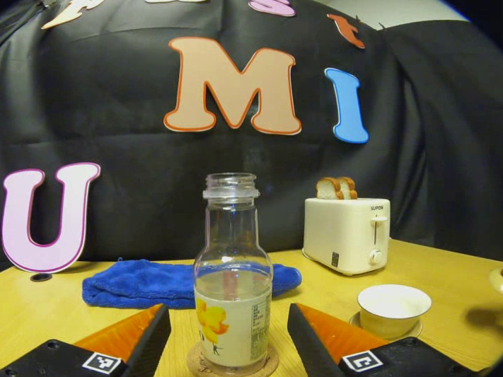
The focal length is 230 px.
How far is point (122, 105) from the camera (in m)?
0.42
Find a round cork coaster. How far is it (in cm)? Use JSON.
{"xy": [196, 364], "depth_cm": 16.4}
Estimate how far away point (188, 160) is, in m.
0.49
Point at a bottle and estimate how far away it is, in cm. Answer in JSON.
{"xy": [233, 269], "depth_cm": 13.2}
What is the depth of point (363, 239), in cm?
34.8
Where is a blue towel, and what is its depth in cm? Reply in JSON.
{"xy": [139, 283], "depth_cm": 30.5}
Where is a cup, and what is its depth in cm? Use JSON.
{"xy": [394, 304], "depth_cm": 17.7}
